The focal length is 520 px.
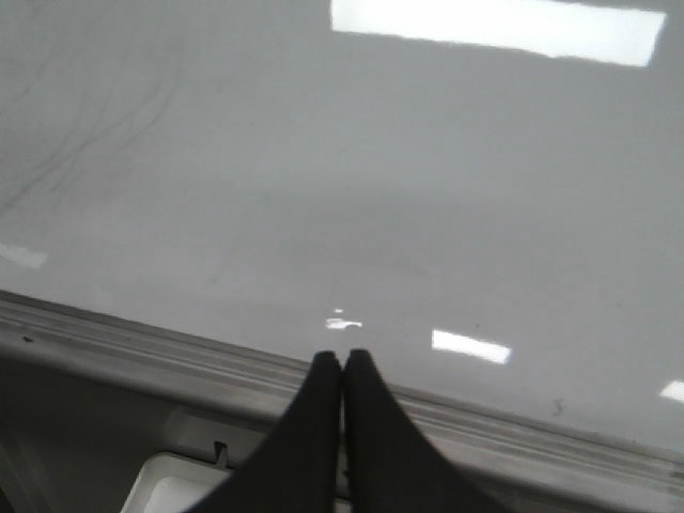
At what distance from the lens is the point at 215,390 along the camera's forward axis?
16.2cm

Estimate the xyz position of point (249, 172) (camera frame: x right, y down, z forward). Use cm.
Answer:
(-3.2, -2.4, 17.3)

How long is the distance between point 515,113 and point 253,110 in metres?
0.09

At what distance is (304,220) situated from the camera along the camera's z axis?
171 mm

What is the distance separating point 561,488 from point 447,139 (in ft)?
0.37

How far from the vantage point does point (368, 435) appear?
79mm

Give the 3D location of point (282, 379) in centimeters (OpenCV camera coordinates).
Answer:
(-2.0, 4.2, 16.4)

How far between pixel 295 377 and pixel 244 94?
9.4 centimetres

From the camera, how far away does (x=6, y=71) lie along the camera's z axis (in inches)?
7.04

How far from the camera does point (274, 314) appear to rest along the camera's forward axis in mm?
169

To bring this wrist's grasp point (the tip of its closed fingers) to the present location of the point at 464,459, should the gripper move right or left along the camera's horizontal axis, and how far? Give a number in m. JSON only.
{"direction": "right", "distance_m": 0.035}

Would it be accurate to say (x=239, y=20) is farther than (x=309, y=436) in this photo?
Yes

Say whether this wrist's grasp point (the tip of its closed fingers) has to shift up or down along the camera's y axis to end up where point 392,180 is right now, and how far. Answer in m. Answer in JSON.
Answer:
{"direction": "up", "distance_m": 0.053}

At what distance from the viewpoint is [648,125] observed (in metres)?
0.17

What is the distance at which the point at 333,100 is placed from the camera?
173mm

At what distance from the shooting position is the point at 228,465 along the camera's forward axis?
261 mm

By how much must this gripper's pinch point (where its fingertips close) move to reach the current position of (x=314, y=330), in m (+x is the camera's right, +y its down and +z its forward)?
(-0.011, -0.004, 0.051)

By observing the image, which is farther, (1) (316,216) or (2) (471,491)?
(1) (316,216)

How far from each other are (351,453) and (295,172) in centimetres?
10.6

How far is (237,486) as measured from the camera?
0.222 feet

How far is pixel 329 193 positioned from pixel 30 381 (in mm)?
130

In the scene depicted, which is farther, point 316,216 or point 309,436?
point 316,216

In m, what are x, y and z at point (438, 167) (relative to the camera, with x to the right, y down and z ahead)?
(0.030, -0.025, 0.170)

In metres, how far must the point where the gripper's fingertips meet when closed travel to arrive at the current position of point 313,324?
0.05
